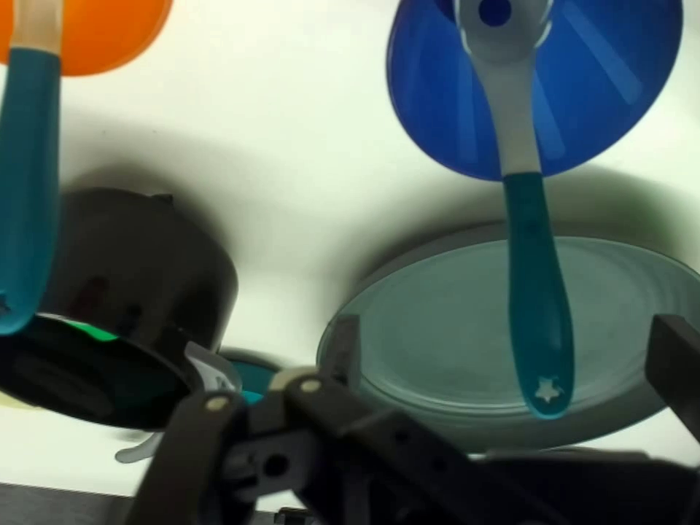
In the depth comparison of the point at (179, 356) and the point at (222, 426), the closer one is the point at (222, 426).
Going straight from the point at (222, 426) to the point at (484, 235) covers 20 centimeters.
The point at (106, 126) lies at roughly 26 centimeters from the camera.
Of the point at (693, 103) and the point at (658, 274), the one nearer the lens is the point at (693, 103).
